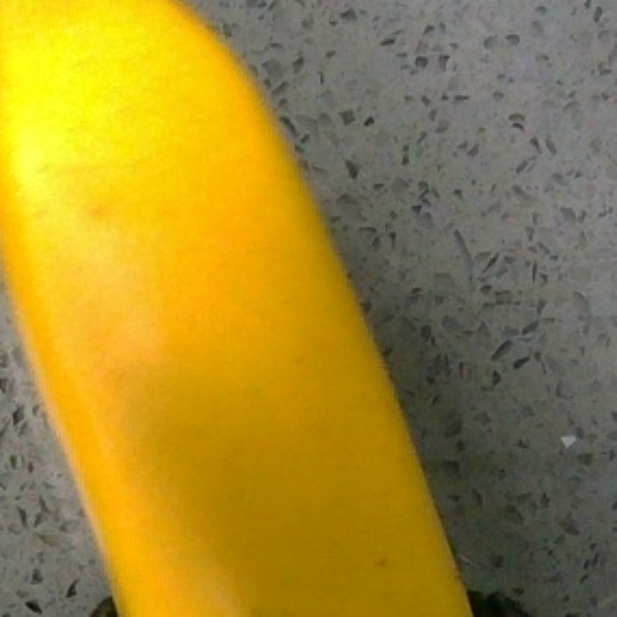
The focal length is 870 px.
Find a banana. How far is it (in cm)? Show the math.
Position in the image: (224, 405)
Edge pixels: (75, 477), (390, 383)
Span in pixels = sqrt((390 - 75)^2 + (477 - 383)^2) = 329 px
Actual span: about 3.2 cm
Distance from the camera = focal length * actual span / span in pixels = 870 * 3.2 / 329 = 8.5 cm
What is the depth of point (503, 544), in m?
0.127
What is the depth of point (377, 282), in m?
0.127
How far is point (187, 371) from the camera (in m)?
0.077
